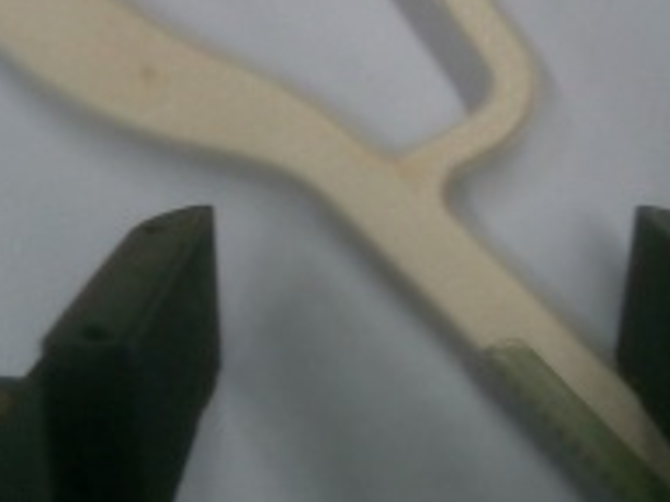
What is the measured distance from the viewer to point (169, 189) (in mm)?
119

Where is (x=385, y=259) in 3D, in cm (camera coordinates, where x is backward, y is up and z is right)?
(-11.2, -0.1, 0.8)

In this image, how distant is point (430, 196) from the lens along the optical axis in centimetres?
11.1

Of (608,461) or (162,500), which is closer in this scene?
(162,500)

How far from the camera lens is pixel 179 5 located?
0.126 metres

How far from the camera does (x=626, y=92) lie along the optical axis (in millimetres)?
115

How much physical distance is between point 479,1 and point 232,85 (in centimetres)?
4.2

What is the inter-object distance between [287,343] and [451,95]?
4.6cm

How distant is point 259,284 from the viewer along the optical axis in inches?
4.51

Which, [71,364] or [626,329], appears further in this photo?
[626,329]

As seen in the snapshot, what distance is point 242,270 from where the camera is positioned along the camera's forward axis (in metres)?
0.115

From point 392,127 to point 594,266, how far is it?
0.121 feet

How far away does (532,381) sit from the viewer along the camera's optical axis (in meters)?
0.104

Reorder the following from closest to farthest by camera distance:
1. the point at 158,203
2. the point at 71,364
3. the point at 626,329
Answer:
the point at 71,364
the point at 626,329
the point at 158,203

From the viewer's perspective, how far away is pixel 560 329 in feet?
0.349

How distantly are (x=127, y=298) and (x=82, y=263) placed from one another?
0.050m

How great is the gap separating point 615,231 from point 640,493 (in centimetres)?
3.6

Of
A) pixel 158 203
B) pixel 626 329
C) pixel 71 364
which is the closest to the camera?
pixel 71 364

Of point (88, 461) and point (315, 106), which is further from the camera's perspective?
point (315, 106)

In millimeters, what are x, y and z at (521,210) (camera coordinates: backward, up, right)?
(-113, 6, 28)

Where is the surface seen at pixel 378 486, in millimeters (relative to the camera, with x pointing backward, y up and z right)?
(-107, -32, 6)

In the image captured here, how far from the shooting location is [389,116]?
11.8 centimetres
